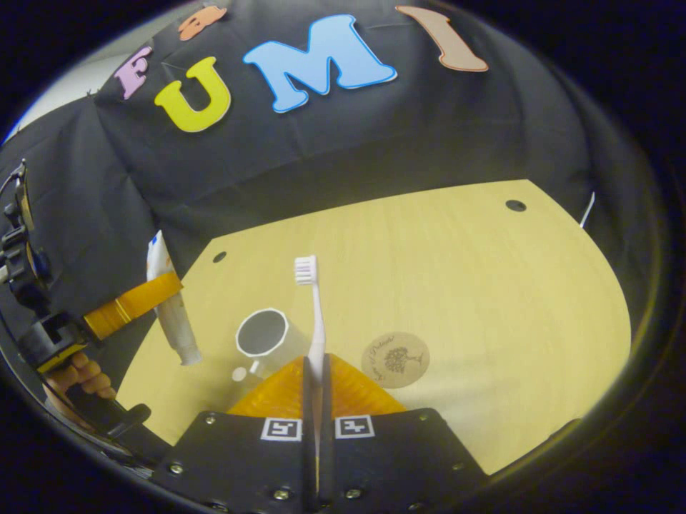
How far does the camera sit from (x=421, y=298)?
0.350 m

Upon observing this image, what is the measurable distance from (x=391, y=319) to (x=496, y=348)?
17.4 cm

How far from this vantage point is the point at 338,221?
0.614 meters

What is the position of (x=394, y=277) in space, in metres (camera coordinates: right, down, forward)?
(0.092, 0.041, 0.402)

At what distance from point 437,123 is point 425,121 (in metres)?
0.032

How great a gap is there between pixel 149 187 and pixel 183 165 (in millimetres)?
249

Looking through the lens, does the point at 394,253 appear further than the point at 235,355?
Yes

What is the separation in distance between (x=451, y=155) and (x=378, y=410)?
2.085 ft

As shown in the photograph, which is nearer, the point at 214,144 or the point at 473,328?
the point at 473,328

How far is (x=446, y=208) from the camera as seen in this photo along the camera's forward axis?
20.79 inches

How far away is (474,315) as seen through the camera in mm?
293

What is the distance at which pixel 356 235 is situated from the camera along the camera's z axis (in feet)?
1.756

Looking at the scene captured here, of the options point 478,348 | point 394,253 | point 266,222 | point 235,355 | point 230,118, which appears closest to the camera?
point 478,348

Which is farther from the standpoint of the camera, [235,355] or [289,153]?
[289,153]

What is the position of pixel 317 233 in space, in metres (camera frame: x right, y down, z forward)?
(-0.066, -0.071, 0.595)

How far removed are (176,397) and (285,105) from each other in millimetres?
829

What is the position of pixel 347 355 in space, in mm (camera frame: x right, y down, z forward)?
(10, 159, 302)

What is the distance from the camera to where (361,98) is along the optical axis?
1.427 feet

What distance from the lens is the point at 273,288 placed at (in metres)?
0.462

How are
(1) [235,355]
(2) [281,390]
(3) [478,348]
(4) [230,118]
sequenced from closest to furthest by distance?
(2) [281,390] < (3) [478,348] < (1) [235,355] < (4) [230,118]

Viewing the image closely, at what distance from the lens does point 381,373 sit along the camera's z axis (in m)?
0.263

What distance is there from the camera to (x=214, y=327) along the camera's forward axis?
0.401 m

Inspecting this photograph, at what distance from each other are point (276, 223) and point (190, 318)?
430 millimetres
